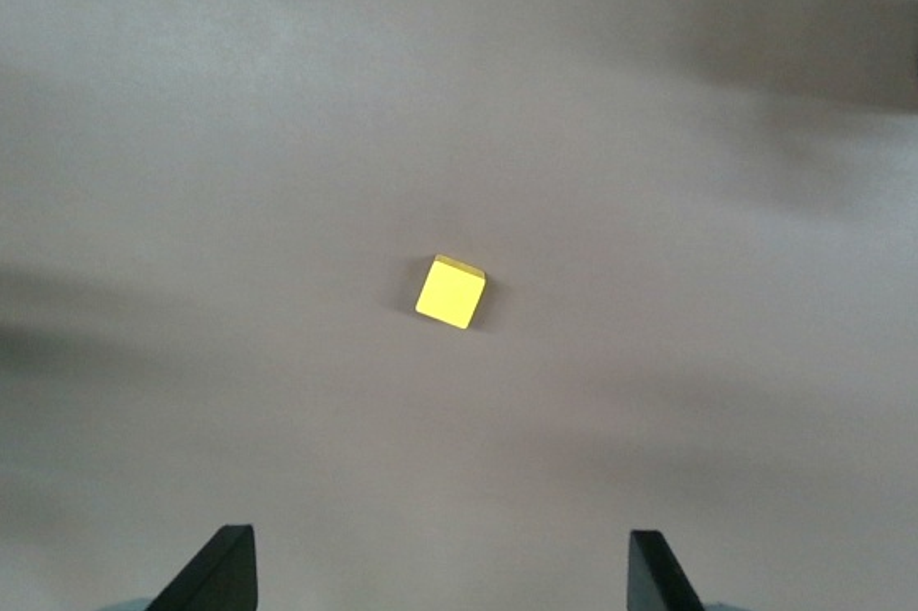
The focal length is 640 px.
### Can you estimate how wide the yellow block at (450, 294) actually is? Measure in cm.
About 5.0 centimeters.

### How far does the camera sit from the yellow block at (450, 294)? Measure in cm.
About 57.0 centimeters.

